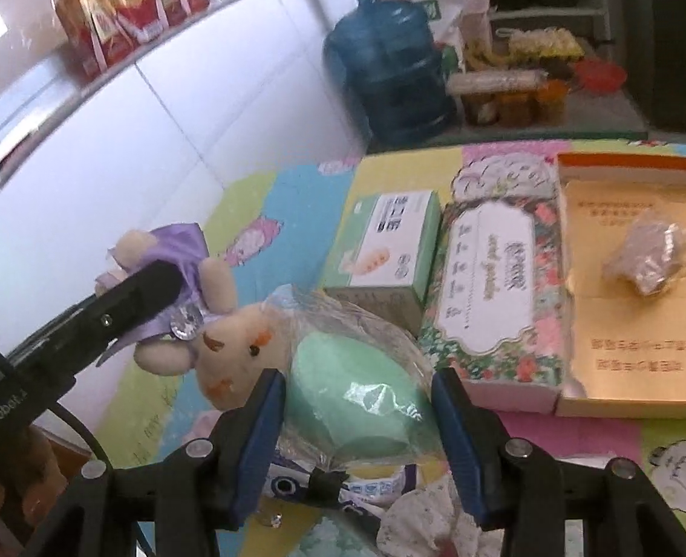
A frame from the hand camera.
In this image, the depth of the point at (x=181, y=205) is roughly 50.1 centimetres.
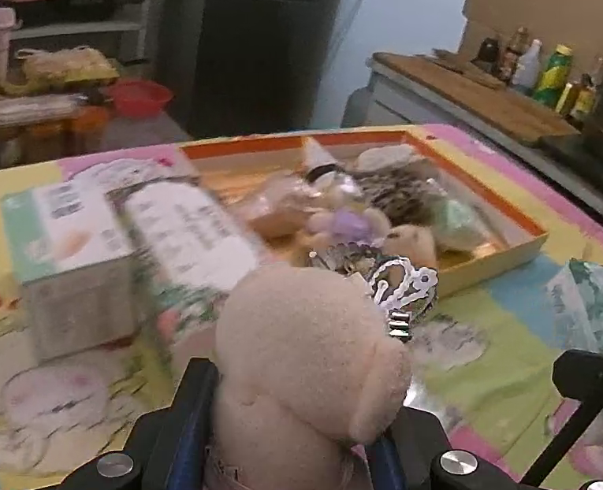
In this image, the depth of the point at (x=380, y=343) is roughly 9.7 centimetres.
